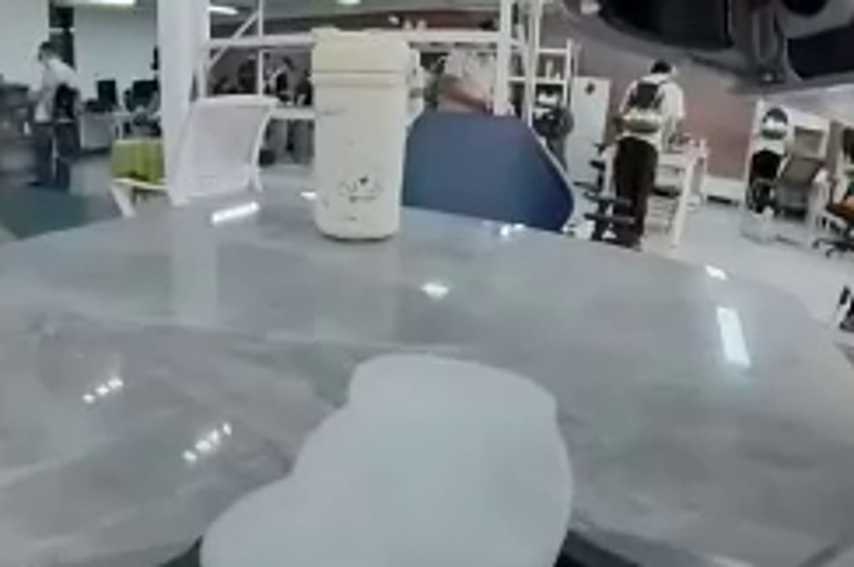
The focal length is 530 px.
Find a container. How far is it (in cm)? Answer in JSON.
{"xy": [358, 71], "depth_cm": 42.8}
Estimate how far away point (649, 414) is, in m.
0.243
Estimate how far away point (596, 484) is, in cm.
19.7
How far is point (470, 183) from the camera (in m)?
1.225
